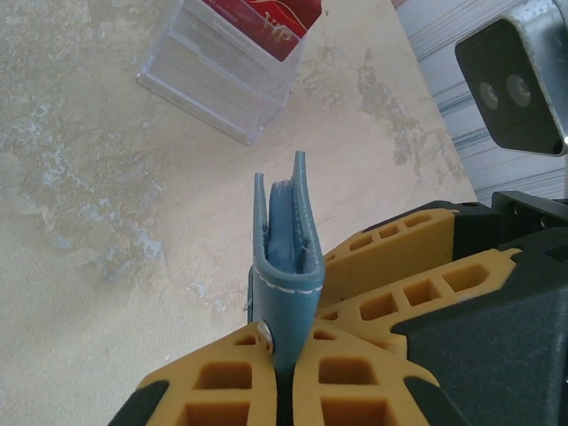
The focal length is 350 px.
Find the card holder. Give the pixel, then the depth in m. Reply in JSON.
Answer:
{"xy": [286, 257], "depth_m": 0.078}

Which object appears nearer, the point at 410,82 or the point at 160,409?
the point at 160,409

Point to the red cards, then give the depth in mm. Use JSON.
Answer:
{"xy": [262, 18], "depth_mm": 282}

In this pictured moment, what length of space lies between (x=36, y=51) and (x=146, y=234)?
133 millimetres

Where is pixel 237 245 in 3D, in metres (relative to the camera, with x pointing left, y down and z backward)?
(0.034, 0.028, -0.278)

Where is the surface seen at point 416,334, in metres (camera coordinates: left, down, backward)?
(-0.030, 0.027, -0.076)

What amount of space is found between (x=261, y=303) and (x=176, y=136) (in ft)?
0.734

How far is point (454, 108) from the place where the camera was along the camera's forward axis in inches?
25.81

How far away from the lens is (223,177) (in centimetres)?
28.5

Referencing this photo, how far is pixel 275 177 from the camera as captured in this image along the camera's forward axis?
0.322 meters

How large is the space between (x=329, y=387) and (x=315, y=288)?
0.057 ft

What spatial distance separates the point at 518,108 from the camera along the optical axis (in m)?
0.106

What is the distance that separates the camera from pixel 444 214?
13.0 centimetres

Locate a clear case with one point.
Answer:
(223, 74)

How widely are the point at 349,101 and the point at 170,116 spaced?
9.71 inches

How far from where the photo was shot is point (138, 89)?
25.3 cm

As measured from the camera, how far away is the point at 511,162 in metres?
0.639

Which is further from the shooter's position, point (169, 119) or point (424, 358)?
point (169, 119)

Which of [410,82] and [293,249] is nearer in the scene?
[293,249]

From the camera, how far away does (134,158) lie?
239 millimetres
